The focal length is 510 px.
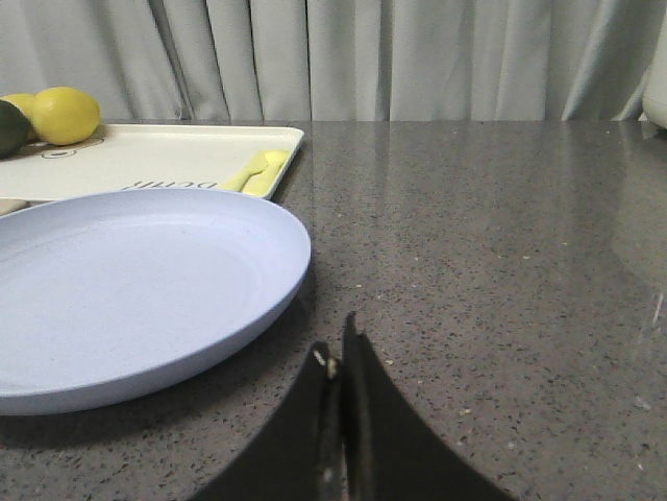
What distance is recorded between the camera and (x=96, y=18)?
701 millimetres

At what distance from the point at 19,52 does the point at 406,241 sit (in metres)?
0.666

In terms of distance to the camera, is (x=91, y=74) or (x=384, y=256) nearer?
(x=384, y=256)

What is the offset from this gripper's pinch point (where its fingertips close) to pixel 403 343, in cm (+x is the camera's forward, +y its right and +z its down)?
(14.7, 3.5, 2.2)

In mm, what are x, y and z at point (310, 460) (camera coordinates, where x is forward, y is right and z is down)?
(69, -3, 30)

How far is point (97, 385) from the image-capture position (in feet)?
0.634

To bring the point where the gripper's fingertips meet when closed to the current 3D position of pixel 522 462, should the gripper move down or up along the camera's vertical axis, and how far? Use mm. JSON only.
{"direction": "down", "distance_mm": 53}

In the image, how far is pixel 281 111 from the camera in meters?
0.747

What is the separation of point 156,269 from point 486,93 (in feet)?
1.775

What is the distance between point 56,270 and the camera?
0.334m

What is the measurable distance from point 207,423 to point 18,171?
437 millimetres

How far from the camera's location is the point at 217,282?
12.43 inches

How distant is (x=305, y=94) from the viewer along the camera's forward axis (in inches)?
28.78

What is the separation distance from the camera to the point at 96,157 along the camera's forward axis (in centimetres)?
57.3

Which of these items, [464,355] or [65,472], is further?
[464,355]

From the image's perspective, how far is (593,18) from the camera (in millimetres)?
650

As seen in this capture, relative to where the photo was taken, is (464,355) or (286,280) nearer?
(464,355)

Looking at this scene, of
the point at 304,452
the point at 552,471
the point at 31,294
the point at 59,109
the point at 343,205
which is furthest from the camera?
the point at 59,109

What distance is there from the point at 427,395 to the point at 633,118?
644 millimetres

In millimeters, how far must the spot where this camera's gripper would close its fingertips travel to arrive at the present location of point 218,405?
130

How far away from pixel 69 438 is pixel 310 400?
17.4cm

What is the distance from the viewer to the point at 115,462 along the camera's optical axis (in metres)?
0.203

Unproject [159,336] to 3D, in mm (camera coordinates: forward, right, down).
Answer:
(270, -89, 51)

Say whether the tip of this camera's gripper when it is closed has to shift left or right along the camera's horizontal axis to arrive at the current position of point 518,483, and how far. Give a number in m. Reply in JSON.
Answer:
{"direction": "right", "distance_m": 0.065}

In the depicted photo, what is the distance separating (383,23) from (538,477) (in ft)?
2.013

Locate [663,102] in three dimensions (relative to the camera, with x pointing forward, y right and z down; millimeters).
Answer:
(589, 379, -154)

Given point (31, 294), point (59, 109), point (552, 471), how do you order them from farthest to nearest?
point (59, 109), point (31, 294), point (552, 471)
